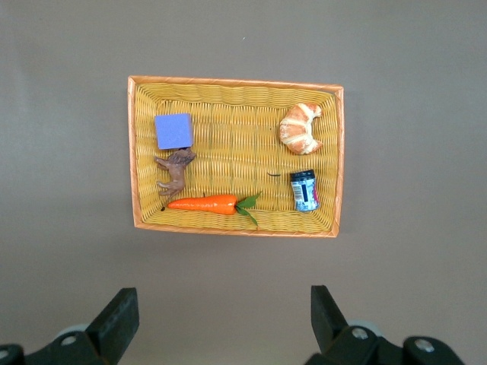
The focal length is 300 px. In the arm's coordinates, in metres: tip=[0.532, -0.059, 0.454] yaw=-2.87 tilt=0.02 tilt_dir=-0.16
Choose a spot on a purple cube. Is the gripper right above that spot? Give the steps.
Purple cube: at (173, 127)
Going straight down, the gripper lands at: (242, 189)
Gap right in the picture ≈ -0.123 m
Gap up in the picture ≈ 0.124 m
Picture right, in the arm's axes = (cos(yaw), sin(yaw)) = (cos(-2.87), sin(-2.87)) = (-0.963, -0.268)
Picture up, in the arm's axes = (-sin(yaw), cos(yaw)) = (0.268, -0.963)
Move = gap right × picture right + gap up × picture up = -0.123 × (-0.963, -0.268) + 0.124 × (0.268, -0.963) = (0.152, -0.086) m
Goal = tip + move = (0.532, -0.059) + (0.152, -0.086) = (0.684, -0.145) m
Distance to move = √(0.152² + (-0.086)²) = 0.175 m
Lined up (within 0.02 m)? 0.175 ≥ 0.02, so no
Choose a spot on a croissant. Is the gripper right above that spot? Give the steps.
Croissant: at (294, 128)
Going straight down, the gripper lands at: (242, 189)
Gap right in the picture ≈ 0.101 m
Gap up in the picture ≈ 0.119 m
Picture right, in the arm's axes = (cos(yaw), sin(yaw)) = (cos(-2.87), sin(-2.87)) = (-0.963, -0.268)
Picture up, in the arm's axes = (-sin(yaw), cos(yaw)) = (0.268, -0.963)
Move = gap right × picture right + gap up × picture up = 0.101 × (-0.963, -0.268) + 0.119 × (0.268, -0.963) = (-0.065, -0.142) m
Goal = tip + move = (0.532, -0.059) + (-0.065, -0.142) = (0.467, -0.201) m
Distance to move = √((-0.065)² + (-0.142)²) = 0.156 m
Lined up (within 0.02 m)? 0.156 ≥ 0.02, so no
